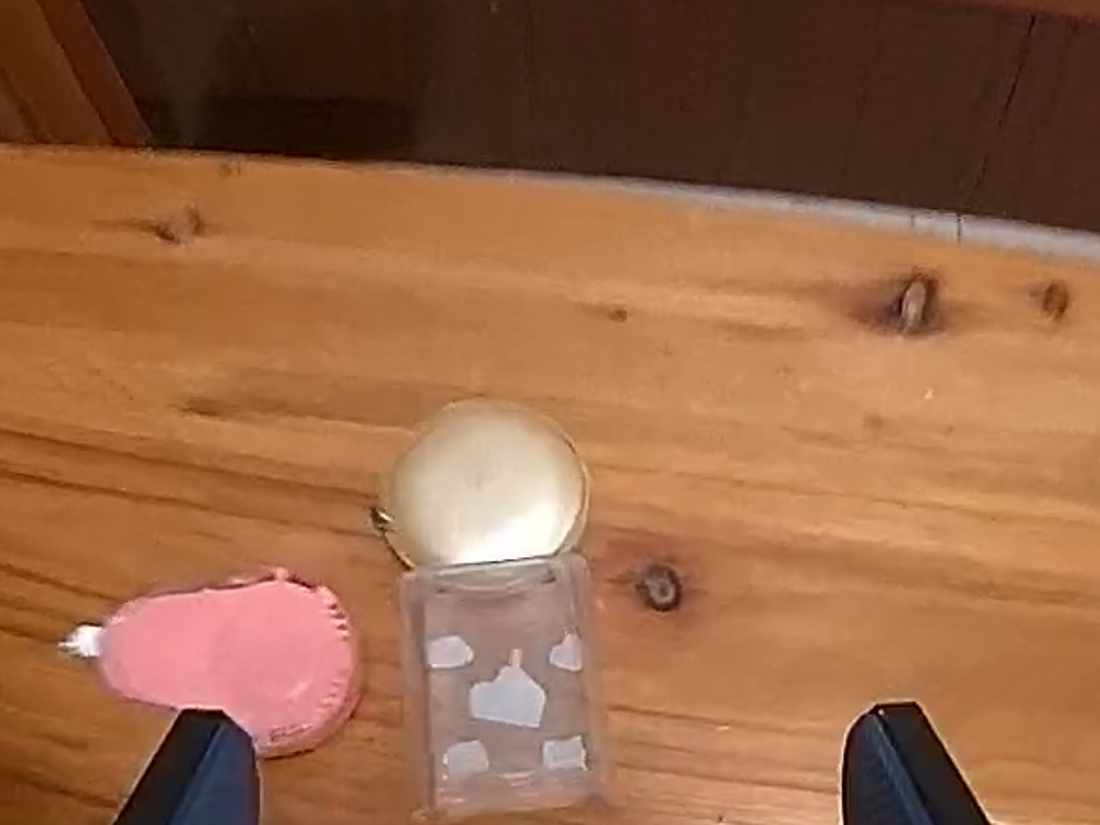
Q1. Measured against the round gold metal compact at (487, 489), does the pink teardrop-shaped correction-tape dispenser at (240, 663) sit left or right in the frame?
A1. left

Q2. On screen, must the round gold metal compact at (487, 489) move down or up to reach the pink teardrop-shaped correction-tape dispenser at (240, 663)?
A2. down

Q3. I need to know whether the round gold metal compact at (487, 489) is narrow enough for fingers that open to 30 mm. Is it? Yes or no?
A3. no

